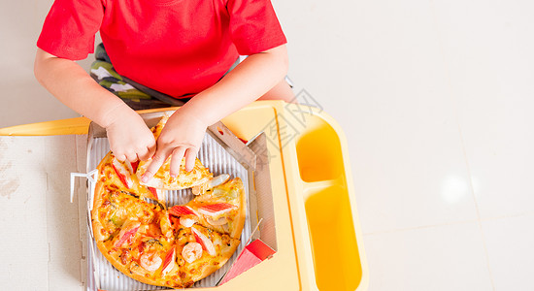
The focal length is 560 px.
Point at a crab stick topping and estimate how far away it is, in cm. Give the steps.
Pixel: (216, 209)
Edge pixels: (198, 210), (236, 207)
Size in pixels = √((236 - 198)² + (210 - 207)²) = 38 px
Actual size ≈ 5.5 cm
Distance = focal length · actual size / size in pixels = 560 · 5.5 / 38 = 81.1 cm
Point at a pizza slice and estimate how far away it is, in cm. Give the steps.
Pixel: (216, 209)
Edge pixels: (171, 215), (246, 204)
Size in pixels = √((246 - 171)² + (215 - 204)²) = 76 px
Actual size ≈ 11.0 cm
Distance = focal length · actual size / size in pixels = 560 · 11.0 / 76 = 81.1 cm
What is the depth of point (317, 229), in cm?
105.5
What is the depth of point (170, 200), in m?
0.84
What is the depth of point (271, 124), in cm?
90.1
